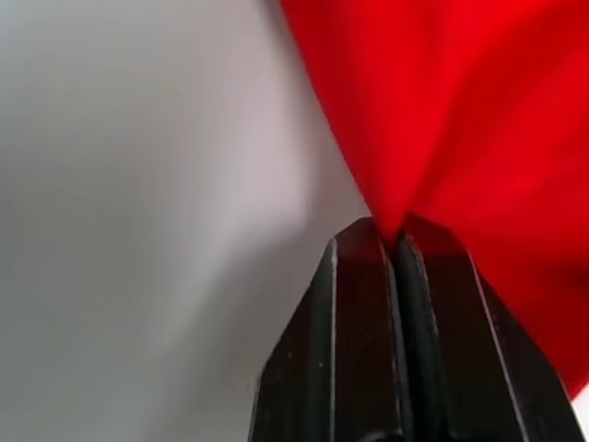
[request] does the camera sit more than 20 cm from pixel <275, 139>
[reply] no
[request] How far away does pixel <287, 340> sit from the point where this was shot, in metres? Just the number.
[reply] 0.067
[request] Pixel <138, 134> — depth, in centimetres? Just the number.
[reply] 9.4
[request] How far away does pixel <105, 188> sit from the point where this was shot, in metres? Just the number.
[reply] 0.093
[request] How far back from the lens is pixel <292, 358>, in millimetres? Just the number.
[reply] 65
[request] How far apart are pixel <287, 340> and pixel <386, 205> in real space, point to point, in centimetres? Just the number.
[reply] 3.2
